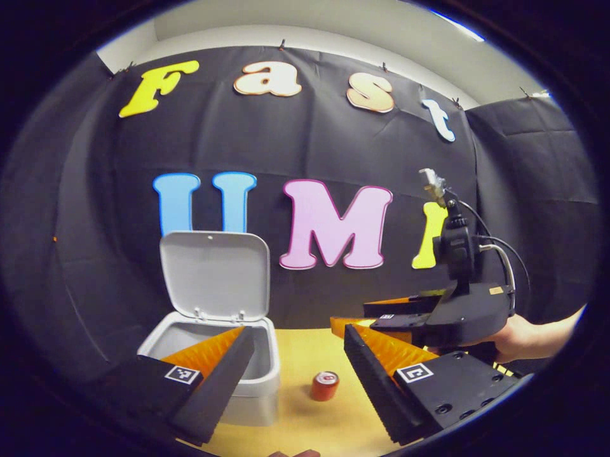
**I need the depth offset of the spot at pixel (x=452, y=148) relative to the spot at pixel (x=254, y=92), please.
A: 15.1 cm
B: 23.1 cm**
A

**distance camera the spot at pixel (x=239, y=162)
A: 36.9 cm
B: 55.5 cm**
B

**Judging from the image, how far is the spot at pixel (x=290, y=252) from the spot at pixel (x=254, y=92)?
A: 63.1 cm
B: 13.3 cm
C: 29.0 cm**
A

